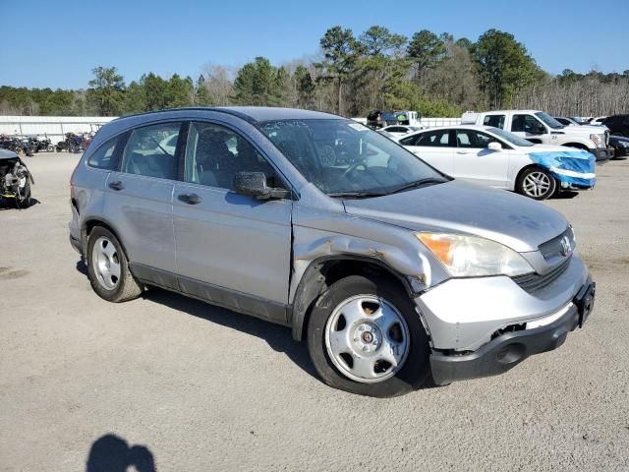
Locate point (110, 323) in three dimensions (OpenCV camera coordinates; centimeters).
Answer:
(-178, 76, 457)

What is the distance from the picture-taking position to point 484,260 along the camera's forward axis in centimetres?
283

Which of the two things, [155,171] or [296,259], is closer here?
[296,259]

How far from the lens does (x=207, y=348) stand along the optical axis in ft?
13.2

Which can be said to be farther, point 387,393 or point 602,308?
point 602,308

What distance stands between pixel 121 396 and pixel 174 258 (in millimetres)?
1208

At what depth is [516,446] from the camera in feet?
8.96

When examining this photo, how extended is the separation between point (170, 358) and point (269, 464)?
4.89ft

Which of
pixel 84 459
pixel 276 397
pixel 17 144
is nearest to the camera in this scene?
pixel 84 459

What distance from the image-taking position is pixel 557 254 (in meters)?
3.21

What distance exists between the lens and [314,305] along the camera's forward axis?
331 cm

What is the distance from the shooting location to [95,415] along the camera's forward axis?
313 centimetres

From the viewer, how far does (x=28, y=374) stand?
146 inches

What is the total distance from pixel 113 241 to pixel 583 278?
3.88 meters

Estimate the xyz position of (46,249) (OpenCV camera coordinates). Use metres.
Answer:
(-3.80, 0.19, 7.43)

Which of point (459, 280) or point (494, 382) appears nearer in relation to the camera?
point (459, 280)

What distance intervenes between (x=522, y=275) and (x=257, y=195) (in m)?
1.67

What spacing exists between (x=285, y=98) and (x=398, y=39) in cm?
1804

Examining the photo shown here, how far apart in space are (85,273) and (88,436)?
11.7 ft

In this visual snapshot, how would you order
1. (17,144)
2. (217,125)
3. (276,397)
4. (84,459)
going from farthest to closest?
(17,144)
(217,125)
(276,397)
(84,459)

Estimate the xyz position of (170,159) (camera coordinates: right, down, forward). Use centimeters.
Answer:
(-118, -62, 427)

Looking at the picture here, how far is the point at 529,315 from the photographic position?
2809 mm

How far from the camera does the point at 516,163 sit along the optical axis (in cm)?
1090
